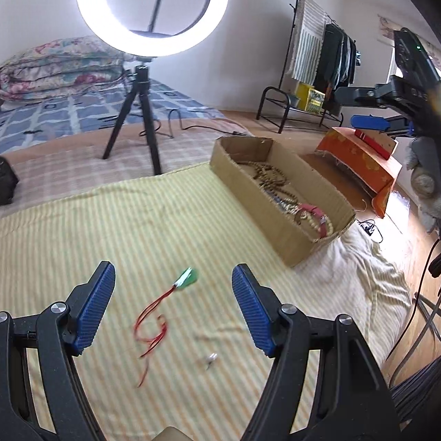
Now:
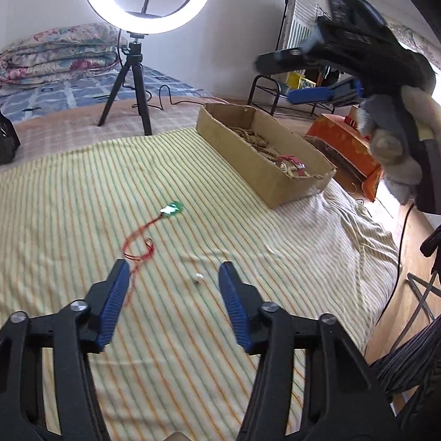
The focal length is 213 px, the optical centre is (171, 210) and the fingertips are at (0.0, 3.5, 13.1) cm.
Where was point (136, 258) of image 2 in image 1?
[150, 341]
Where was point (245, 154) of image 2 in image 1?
[265, 206]
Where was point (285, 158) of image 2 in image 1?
[307, 210]
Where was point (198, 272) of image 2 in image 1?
[212, 351]
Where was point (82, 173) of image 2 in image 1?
[86, 227]
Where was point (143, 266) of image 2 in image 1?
[156, 348]
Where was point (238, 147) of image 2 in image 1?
[257, 196]
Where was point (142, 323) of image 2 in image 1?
[156, 402]
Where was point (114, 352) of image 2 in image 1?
[131, 425]
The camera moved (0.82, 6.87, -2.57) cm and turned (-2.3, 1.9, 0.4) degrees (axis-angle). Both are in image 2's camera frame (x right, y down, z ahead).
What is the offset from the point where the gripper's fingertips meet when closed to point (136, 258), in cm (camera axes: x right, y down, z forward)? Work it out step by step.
Same point in image 1: (150, 341)
Lens distortion: too large to triangulate
Depth ≈ 21.0 cm
Right of the camera = (x − centre x) × depth ÷ focal length = (136 − 171) × 21.0 ÷ 213 = -3.5 cm
Down from the camera = (y − centre y) × depth ÷ focal length = (258 − 210) × 21.0 ÷ 213 = 4.7 cm
Offset = (right, down, depth) − fingertips = (-3.5, 4.7, 21.0) − (0.0, 3.5, 13.1) = (-3.5, 1.2, 7.9) cm
Between the fingers? no
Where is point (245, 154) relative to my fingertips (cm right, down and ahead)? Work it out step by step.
Same point in image 1: (265, 206)
Lens distortion: too large to triangulate
Depth ≈ 30.2 cm
Right of the camera ≈ 11.3 cm
Down from the camera ≈ -8.6 cm
Offset = (right, down, depth) − fingertips = (11.3, -8.6, 30.2) − (0.0, 3.5, 13.1) = (11.3, -12.1, 17.1) cm
Between the fingers? no
